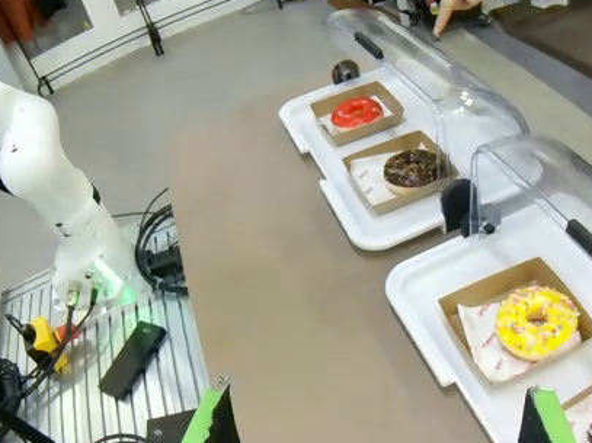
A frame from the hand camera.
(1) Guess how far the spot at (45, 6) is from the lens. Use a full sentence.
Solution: From where the picture was taken, the spot at (45, 6) is about 378 centimeters away.
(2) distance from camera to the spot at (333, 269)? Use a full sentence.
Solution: Seen from the camera, the spot at (333, 269) lies at a depth of 72 centimeters.
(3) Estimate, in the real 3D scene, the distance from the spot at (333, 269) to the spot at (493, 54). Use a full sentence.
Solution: The spot at (333, 269) and the spot at (493, 54) sit about 255 centimeters from each other.
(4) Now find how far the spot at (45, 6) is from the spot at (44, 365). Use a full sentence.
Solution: The estimated distance from the spot at (45, 6) to the spot at (44, 365) is 390 centimeters.
